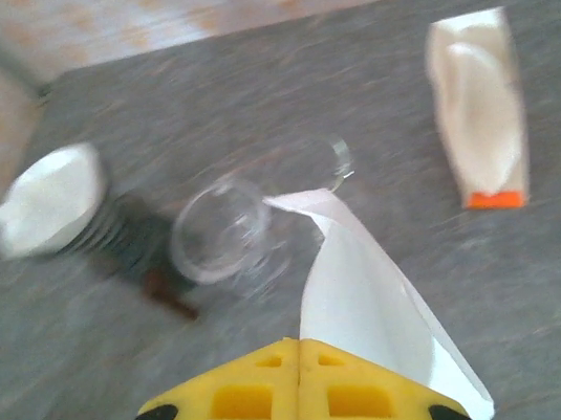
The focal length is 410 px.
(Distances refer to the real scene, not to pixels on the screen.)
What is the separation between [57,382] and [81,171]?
0.30m

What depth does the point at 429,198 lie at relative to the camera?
422mm

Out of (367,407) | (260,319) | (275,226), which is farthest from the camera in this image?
(275,226)

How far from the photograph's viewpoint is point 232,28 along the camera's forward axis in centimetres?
66.9

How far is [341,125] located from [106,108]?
43.5 cm

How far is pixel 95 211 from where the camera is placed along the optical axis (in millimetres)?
352

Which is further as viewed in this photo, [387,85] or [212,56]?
[212,56]

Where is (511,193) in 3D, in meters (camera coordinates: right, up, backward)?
(0.221, 0.016, -0.379)

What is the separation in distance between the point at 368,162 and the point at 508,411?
0.28 metres

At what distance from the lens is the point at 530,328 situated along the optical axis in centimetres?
33.9

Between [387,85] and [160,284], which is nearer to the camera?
[160,284]

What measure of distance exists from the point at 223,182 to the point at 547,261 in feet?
1.23

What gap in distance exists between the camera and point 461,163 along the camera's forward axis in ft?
1.18

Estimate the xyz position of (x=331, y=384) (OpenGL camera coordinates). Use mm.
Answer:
(9, -30, -70)

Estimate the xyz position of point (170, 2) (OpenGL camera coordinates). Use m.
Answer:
(-0.171, 0.324, -0.641)

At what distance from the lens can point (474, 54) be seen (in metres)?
0.33

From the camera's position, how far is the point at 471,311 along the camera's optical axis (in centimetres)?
36.2

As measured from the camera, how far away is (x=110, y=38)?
28.67 inches

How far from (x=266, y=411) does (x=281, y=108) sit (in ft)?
1.69

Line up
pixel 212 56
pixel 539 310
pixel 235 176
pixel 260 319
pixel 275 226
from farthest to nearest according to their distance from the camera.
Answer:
pixel 212 56, pixel 235 176, pixel 275 226, pixel 260 319, pixel 539 310

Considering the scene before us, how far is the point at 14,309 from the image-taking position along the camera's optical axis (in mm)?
596

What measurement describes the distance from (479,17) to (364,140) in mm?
183

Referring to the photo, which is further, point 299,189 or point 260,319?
point 299,189
